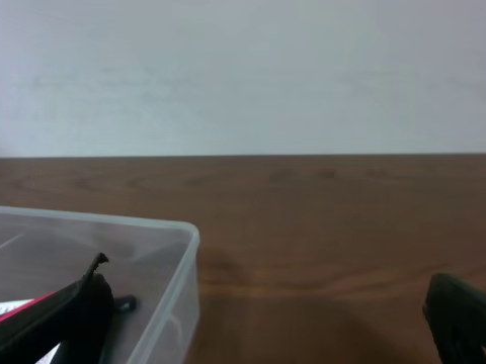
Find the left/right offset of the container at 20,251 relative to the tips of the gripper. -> Left by 259 millimeters
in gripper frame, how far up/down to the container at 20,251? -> Down by 138 millimeters
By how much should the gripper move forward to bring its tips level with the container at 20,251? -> About 206 millimeters
